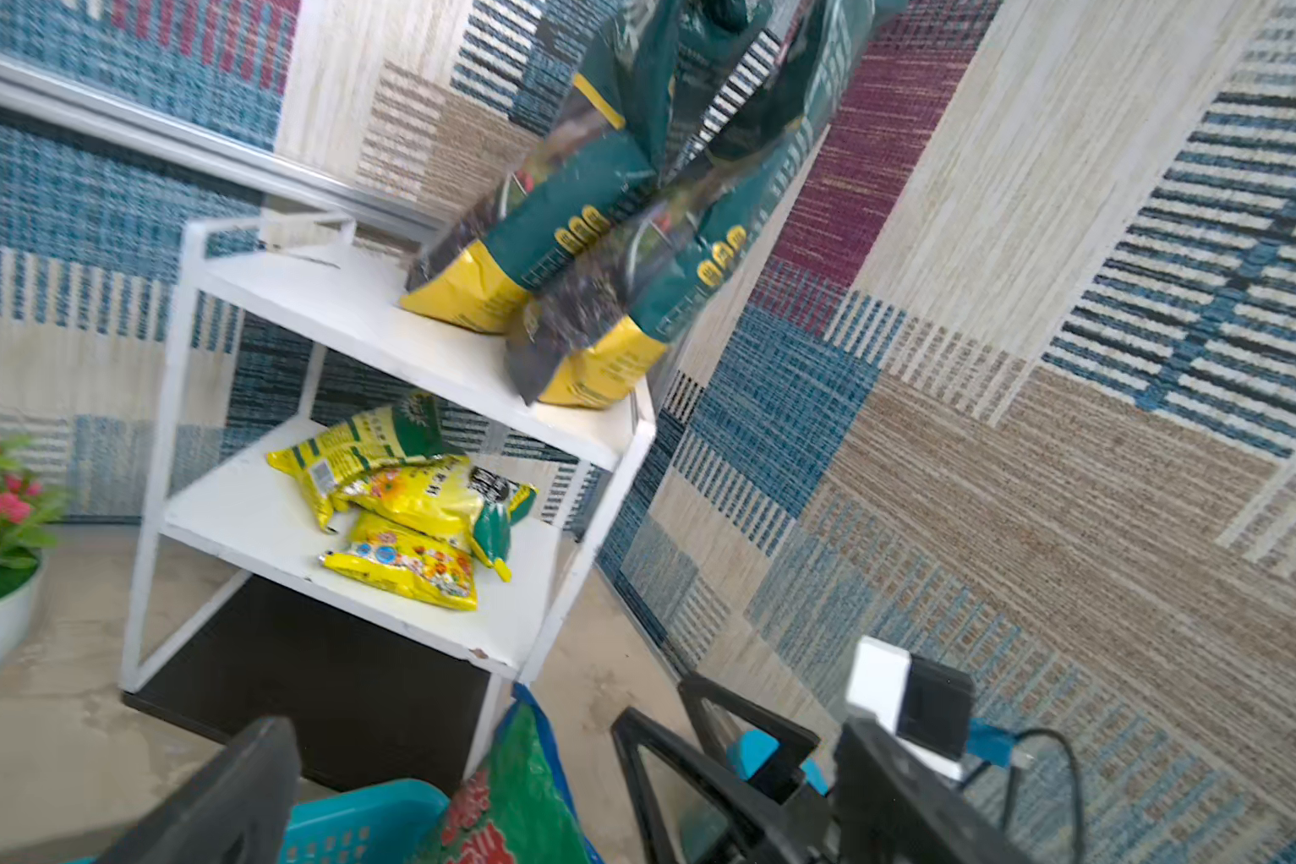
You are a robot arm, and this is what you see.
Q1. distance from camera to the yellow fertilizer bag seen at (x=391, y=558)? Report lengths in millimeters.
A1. Close to 409 mm.

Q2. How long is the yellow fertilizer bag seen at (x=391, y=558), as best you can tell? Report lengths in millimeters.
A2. Roughly 98 mm at its longest.

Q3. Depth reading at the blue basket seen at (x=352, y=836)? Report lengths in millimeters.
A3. Maybe 339 mm.

